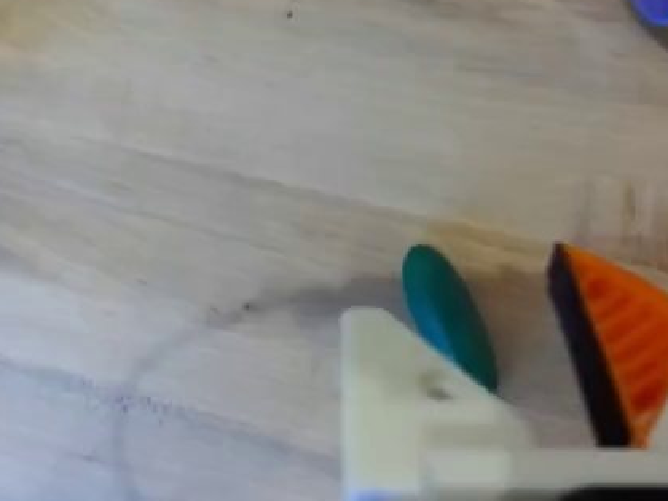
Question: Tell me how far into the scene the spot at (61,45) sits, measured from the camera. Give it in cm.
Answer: 38.9 cm

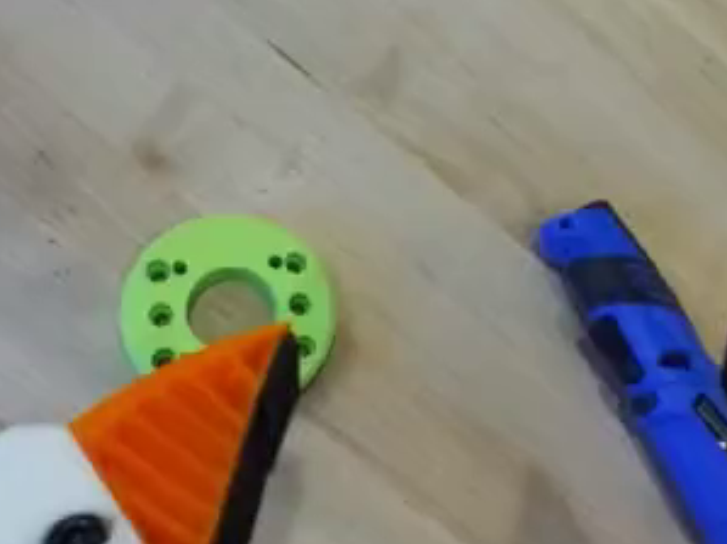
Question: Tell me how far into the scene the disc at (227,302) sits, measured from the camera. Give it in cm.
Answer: 41.1 cm

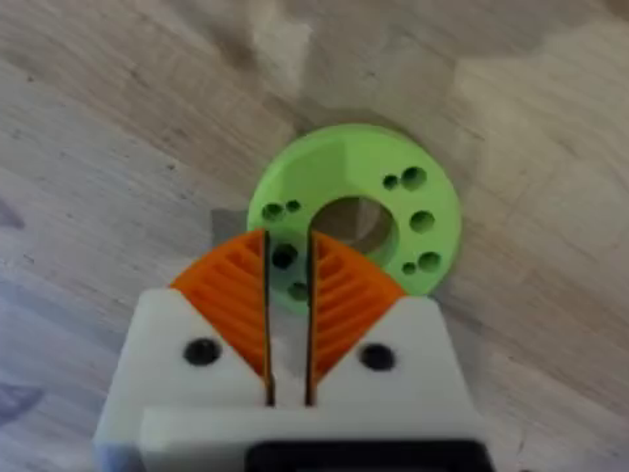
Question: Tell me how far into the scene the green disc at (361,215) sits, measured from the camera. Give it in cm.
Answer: 21.5 cm

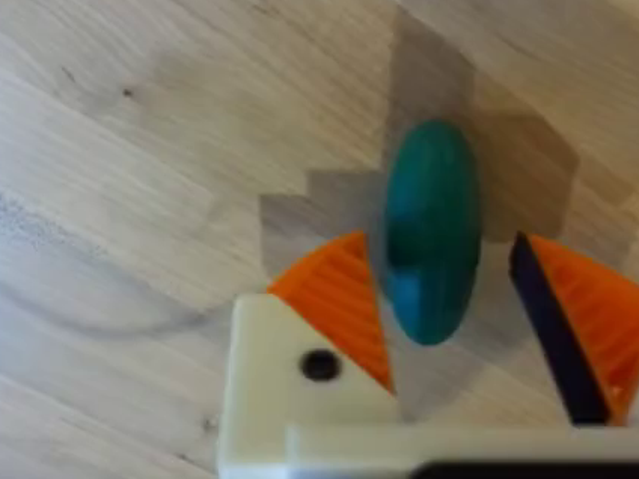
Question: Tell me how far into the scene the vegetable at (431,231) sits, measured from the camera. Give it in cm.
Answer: 18.0 cm

